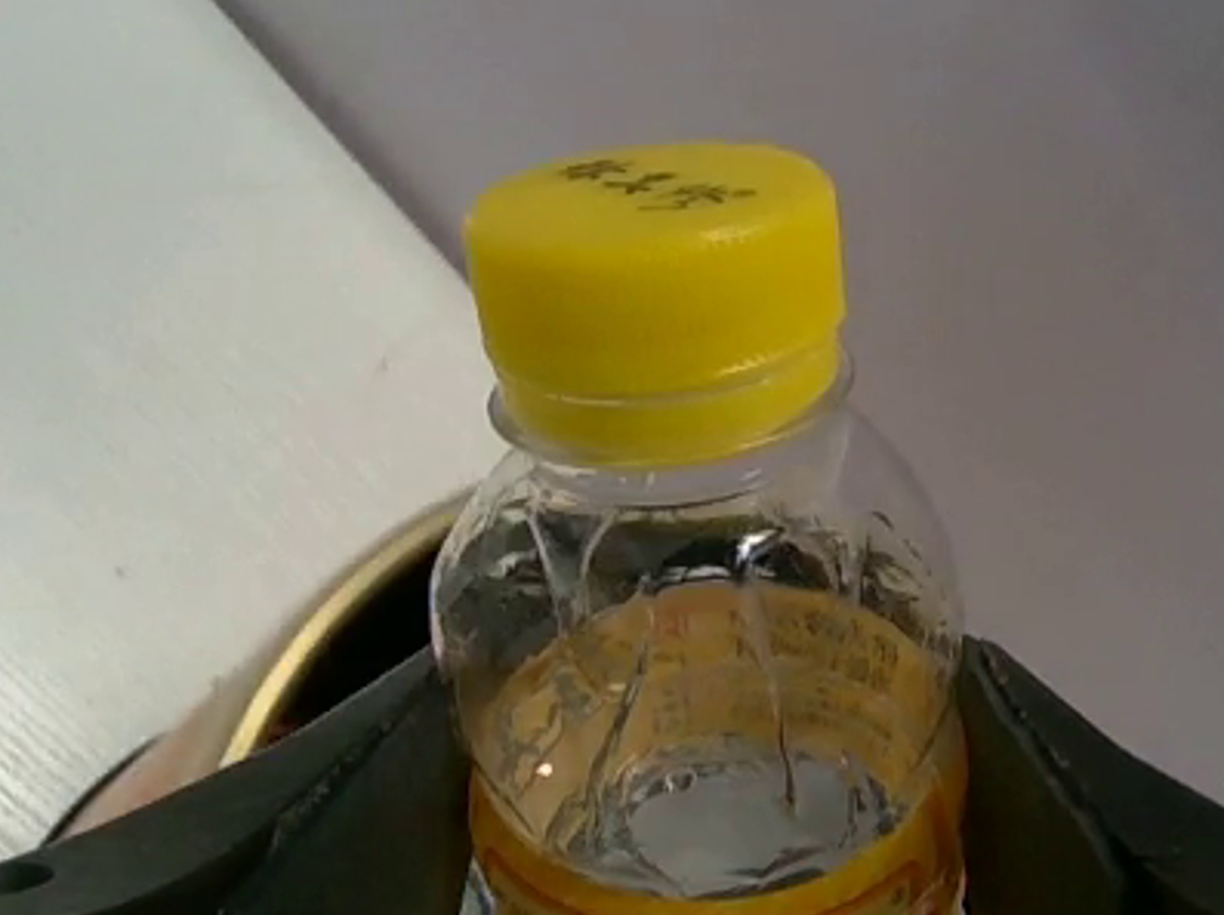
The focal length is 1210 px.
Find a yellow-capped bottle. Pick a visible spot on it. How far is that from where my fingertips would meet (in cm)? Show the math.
Where the fingertips would meet: pixel (723, 667), depth ≈ 14.9 cm
Yellow-capped bottle: pixel (695, 599), depth ≈ 11.8 cm
Ahead = object depth - fingertip depth = 11.8 - 14.9 = -3.1 cm
Right of the fingertips ≈ -0.1 cm
Down from the fingertips ≈ -1.0 cm
Distance = √(ahead² + right² + down²) = √((-3.1)² + (-0.1)² + (-1.0)²) = 3.3 cm
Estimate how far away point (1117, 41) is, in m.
0.38
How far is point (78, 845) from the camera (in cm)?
8.4
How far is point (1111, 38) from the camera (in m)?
0.38
